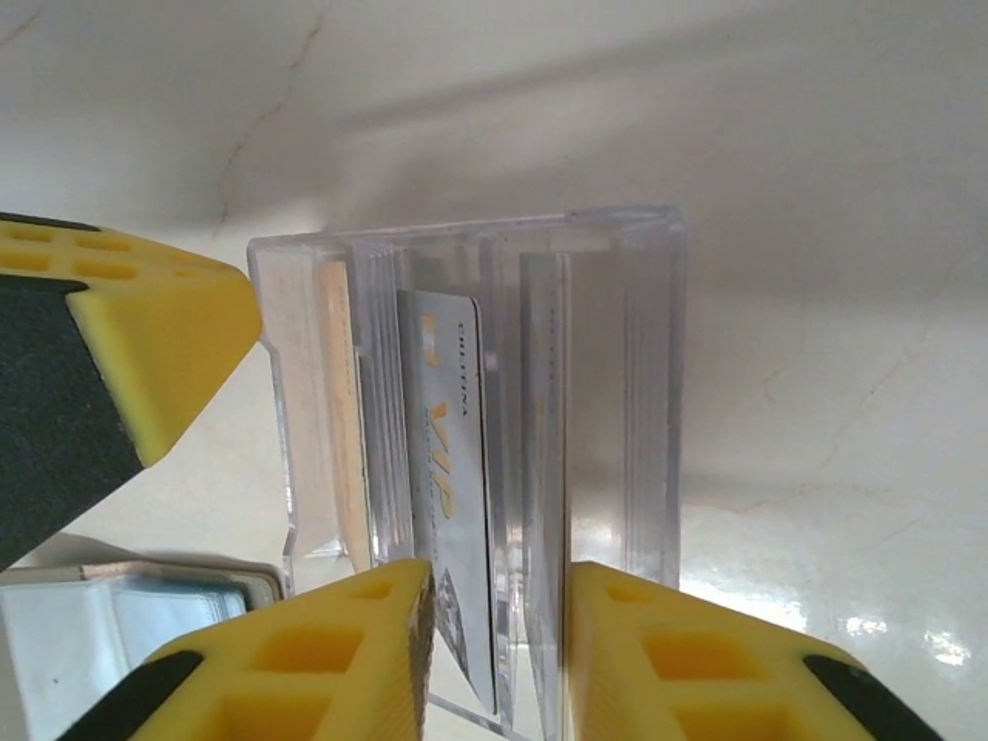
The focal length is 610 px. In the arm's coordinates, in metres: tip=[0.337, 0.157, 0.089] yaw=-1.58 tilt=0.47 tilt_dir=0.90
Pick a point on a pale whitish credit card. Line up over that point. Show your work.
Pale whitish credit card: pixel (440, 324)
Where the gripper would land: (604, 449)
Offset right in the image ≈ -0.026 m
Offset up in the image ≈ 0.036 m
Image right, in the arm's axes = (cos(yaw), sin(yaw)) = (cos(-1.58), sin(-1.58)) = (-0.009, -1.000)
Image up, in the arm's axes = (-sin(yaw), cos(yaw)) = (1.000, -0.009)
Move = offset right × image right + offset up × image up = -0.026 × (-0.009, -1.000) + 0.036 × (1.000, -0.009) = (0.036, 0.026) m
Goal = tip + move = (0.337, 0.157) + (0.036, 0.026) = (0.373, 0.183) m
Length of the move = √(0.036² + 0.026²) = 0.044 m
Lined up to begin with (within 0.02 m)? 0.044 ≥ 0.02, so no
